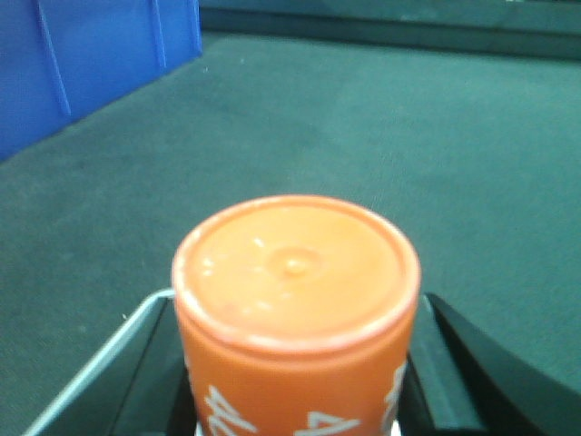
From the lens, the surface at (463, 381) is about 8 centimeters away.
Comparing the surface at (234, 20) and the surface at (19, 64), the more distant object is the surface at (234, 20).
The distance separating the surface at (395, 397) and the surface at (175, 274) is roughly 4 centimeters.
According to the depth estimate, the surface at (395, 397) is 8 centimeters from the camera.
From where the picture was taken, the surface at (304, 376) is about 7 centimeters away.
